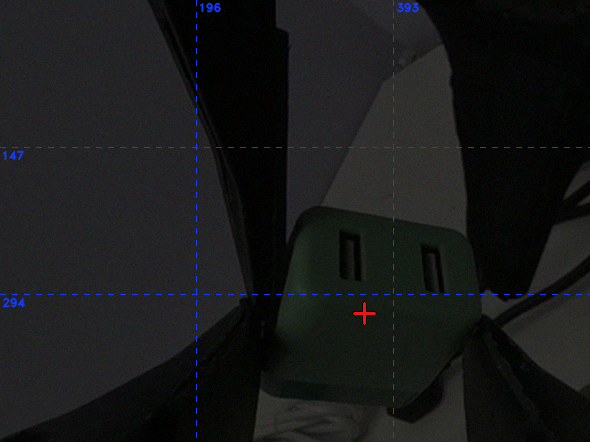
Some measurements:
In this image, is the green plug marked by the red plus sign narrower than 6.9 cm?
Yes
